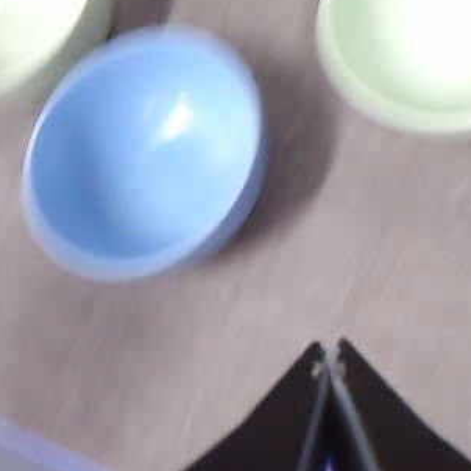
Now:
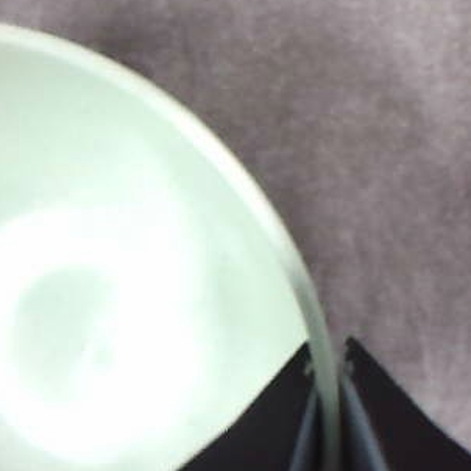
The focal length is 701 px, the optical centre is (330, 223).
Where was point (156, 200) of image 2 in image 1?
out of view
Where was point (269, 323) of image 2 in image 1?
out of view
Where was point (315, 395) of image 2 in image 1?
on the gripper
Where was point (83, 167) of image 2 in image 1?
out of view
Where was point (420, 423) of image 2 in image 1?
on the gripper
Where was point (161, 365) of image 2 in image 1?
out of view
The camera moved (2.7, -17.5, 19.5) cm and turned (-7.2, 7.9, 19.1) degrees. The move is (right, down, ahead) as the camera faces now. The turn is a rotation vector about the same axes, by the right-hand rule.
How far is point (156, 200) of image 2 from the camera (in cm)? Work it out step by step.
Same point in image 1: out of view, so can't triangulate
Estimated depth ≈ 16.2 cm
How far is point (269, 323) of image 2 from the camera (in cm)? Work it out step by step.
Same point in image 1: out of view, so can't triangulate
Estimated depth ≈ 14.7 cm
